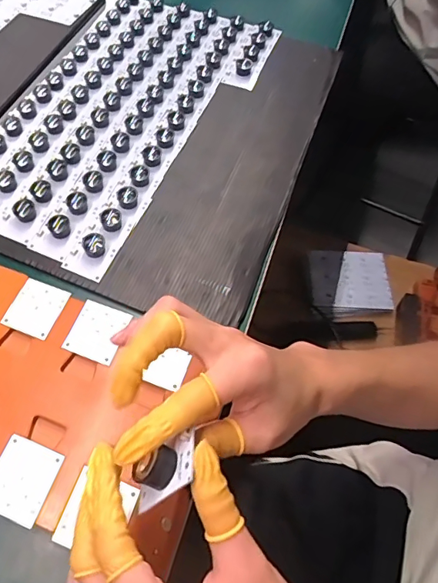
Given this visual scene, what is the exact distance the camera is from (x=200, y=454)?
247mm

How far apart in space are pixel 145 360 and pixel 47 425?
0.153 meters

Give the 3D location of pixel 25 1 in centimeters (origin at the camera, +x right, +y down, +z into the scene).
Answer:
(-29.8, -44.8, 64.0)

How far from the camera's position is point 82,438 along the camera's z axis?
356mm

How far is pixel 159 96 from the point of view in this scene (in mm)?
563

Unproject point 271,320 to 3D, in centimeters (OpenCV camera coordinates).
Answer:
(10.8, 5.7, 102.1)

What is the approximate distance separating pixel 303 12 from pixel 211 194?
52.5 centimetres

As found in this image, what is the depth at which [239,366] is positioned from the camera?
0.884 feet

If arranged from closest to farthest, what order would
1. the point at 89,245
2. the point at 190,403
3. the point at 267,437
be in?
1. the point at 190,403
2. the point at 267,437
3. the point at 89,245

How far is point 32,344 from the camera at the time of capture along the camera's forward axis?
38.4 cm

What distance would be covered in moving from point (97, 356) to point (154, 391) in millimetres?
55

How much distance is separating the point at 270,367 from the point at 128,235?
0.837 ft

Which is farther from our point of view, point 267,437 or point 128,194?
point 128,194

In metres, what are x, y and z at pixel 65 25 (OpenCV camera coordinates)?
(-0.223, -0.387, 0.614)

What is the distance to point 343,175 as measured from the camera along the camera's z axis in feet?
5.140

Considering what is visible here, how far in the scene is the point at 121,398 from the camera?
254 mm

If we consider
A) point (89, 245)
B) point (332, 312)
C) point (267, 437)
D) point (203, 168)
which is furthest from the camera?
point (332, 312)

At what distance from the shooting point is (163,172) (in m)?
0.514

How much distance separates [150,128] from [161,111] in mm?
35

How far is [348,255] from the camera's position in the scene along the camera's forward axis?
3.620 feet

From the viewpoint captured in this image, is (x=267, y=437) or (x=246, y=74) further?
(x=246, y=74)

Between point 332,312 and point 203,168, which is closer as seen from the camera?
point 203,168

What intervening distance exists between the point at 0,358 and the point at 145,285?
14.4 centimetres
